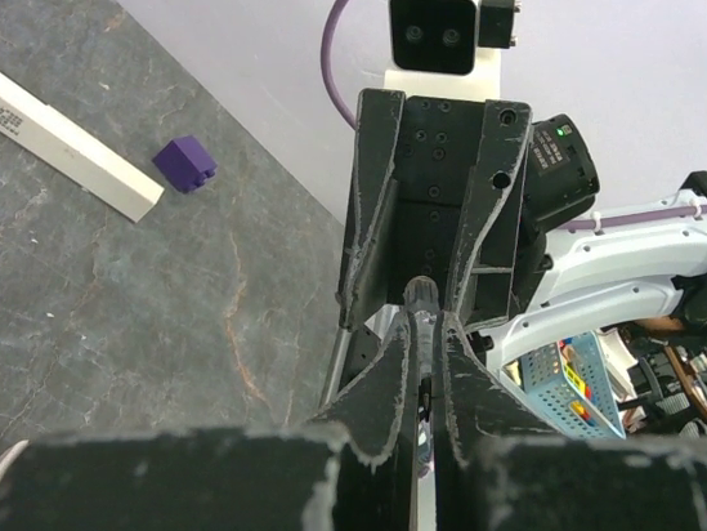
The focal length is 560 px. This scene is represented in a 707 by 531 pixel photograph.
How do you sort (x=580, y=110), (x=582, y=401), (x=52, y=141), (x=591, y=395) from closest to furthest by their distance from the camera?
(x=52, y=141) → (x=580, y=110) → (x=582, y=401) → (x=591, y=395)

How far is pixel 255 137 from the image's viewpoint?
0.748 meters

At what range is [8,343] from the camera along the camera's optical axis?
357mm

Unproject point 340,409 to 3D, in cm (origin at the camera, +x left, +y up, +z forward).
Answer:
(0.2, -2.2, 8.6)

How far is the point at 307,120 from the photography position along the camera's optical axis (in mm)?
727

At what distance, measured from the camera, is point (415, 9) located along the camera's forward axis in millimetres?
256

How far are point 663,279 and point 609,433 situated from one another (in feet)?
1.822

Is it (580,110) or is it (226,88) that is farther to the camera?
(226,88)

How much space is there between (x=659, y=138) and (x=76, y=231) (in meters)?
0.657

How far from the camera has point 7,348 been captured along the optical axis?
35.5 centimetres

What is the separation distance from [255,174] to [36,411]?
382 millimetres

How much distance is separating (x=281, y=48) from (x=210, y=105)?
109 mm

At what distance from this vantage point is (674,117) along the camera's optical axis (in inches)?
25.82

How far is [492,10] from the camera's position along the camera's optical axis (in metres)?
0.254

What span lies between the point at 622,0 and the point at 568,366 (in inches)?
23.34

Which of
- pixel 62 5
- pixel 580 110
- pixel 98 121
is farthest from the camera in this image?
pixel 580 110

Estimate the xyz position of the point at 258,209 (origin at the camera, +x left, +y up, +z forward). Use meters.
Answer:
(0.102, 0.062, 0.636)

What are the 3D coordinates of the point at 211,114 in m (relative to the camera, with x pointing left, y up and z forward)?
(0.162, 0.177, 0.676)

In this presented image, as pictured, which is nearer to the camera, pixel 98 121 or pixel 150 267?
pixel 150 267

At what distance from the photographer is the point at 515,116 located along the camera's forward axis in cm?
24.2

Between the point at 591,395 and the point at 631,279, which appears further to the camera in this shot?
the point at 591,395

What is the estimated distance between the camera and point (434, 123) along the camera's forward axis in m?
0.261

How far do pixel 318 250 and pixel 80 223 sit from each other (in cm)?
28.7
